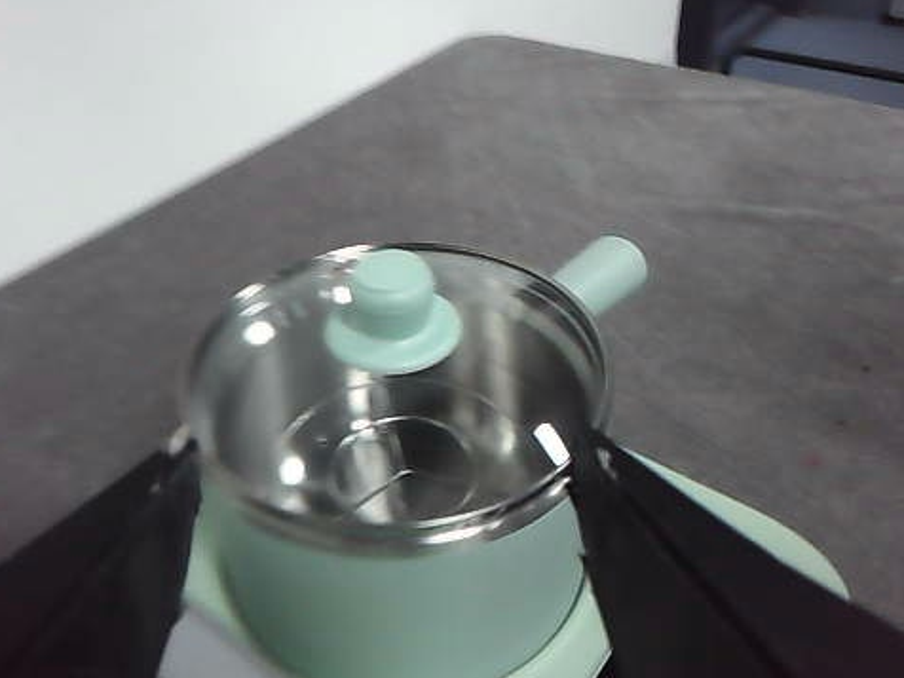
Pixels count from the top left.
I need the width of the lid at pixel 399,348. Answer: 4.1 in
How far back from the lens is the lid at pixel 399,348? Answer: 11.8 in
Roughly how long would you say the lid at pixel 399,348 is? Answer: 6.0 in
